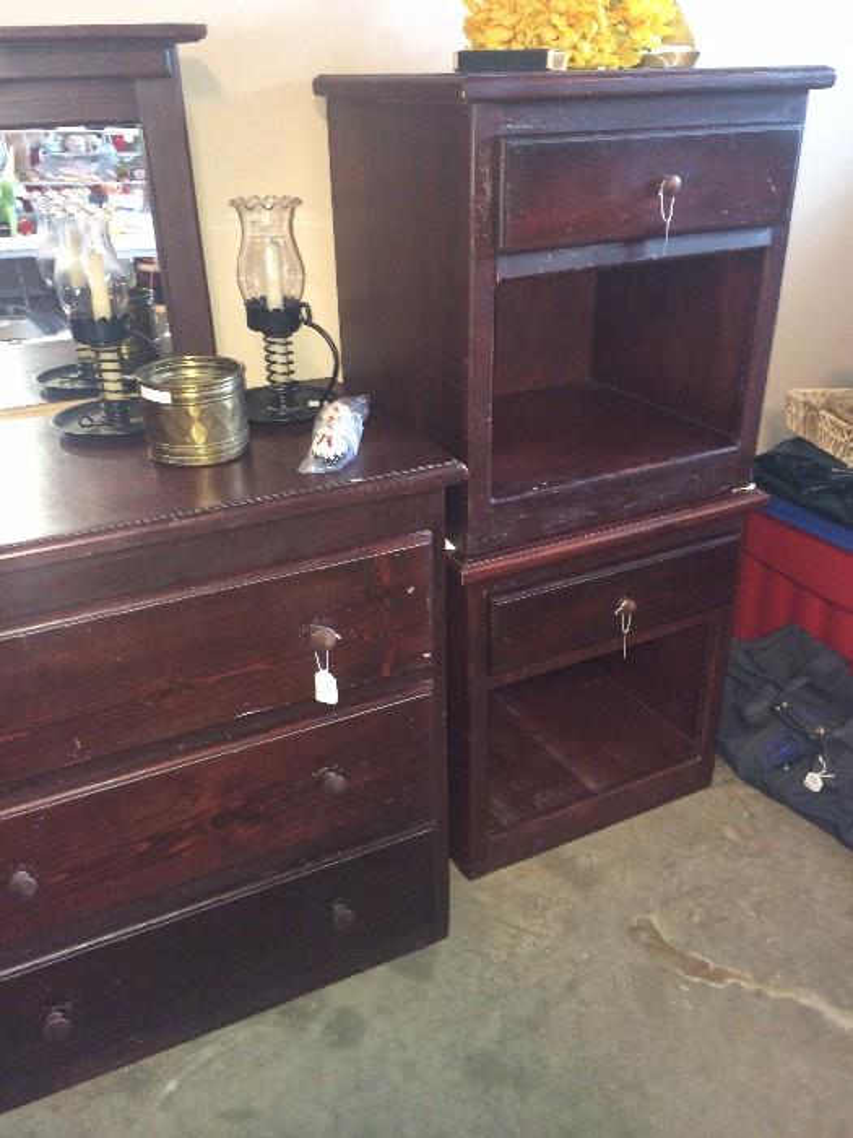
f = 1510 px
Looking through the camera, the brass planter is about 2.01 meters away.
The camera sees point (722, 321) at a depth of 2.42 meters.
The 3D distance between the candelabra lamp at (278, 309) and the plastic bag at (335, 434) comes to 0.28 meters.
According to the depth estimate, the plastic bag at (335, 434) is 2.06 meters from the camera.
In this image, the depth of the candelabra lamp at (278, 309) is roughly 2.23 meters.
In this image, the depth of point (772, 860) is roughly 2.62 meters.
